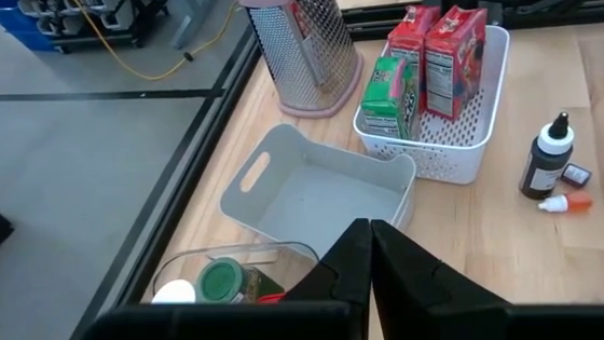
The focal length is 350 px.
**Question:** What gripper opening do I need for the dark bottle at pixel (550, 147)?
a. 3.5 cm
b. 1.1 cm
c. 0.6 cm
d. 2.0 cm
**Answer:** a. 3.5 cm

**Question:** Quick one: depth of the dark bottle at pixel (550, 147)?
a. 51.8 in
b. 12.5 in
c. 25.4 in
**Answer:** b. 12.5 in

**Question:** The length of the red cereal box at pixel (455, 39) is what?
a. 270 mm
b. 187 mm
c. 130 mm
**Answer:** c. 130 mm

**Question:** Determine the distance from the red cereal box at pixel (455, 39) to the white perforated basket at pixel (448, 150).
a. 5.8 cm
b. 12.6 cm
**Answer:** b. 12.6 cm

